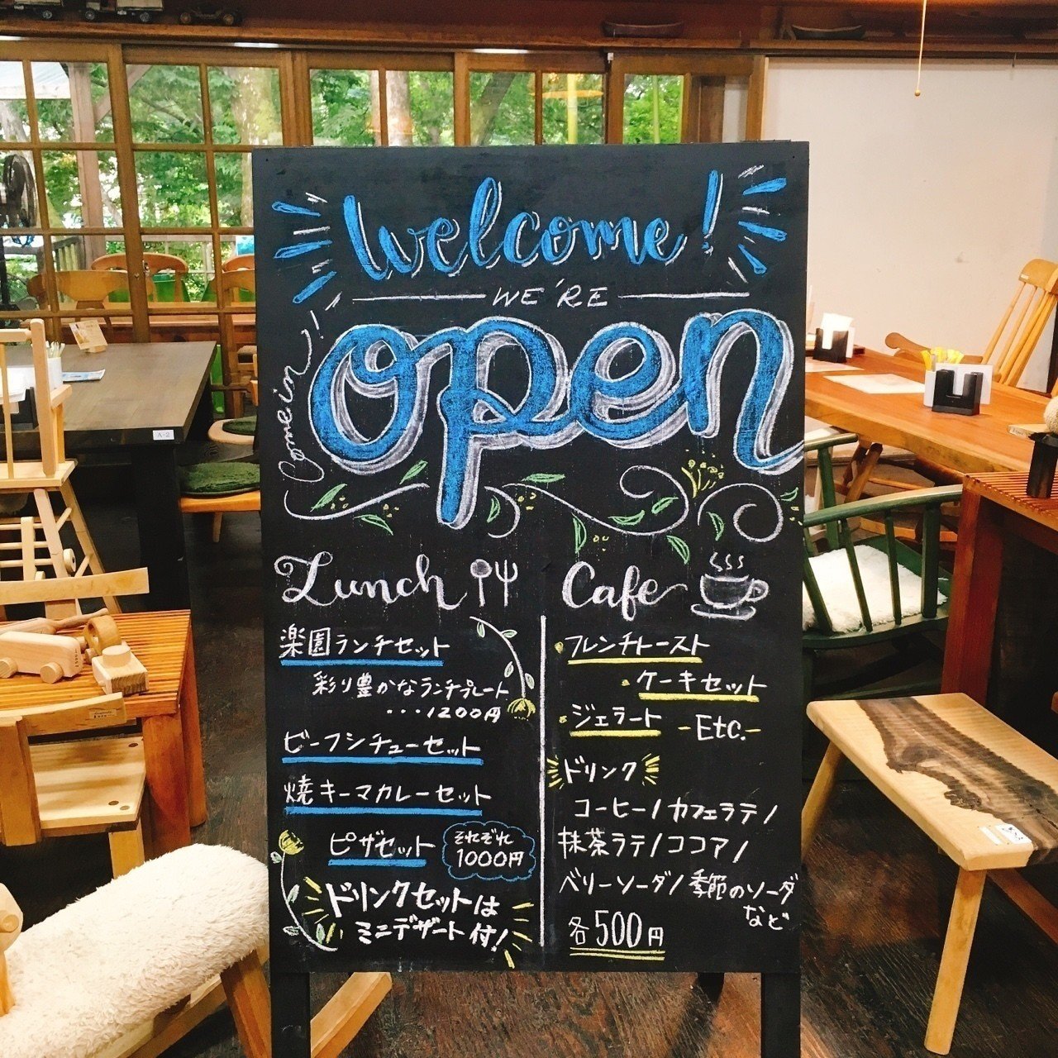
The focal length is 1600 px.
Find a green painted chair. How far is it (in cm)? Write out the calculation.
Position in the image: (872, 585)
Opposite edges: (846, 435), (869, 695)
Size in pixels = sqrt((869 - 846)^2 + (695 - 435)^2) = 261 px
Actual size ≈ 70.0 cm
Depth = focal length * actual size / size in pixels = 1600 * 70.0 / 261 = 429.1 cm
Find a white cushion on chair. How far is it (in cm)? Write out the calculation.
Position in the image: (873, 590)
Opposite edges: (802, 589), (921, 590)
Size in pixels = sqrt((921 - 802)^2 + (590 - 589)^2) = 119 px
Actual size ≈ 32.3 cm
Depth = focal length * actual size / size in pixels = 1600 * 32.3 / 119 = 434.3 cm
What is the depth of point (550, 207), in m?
2.963
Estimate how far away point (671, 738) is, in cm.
307.2
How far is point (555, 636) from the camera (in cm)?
305.8
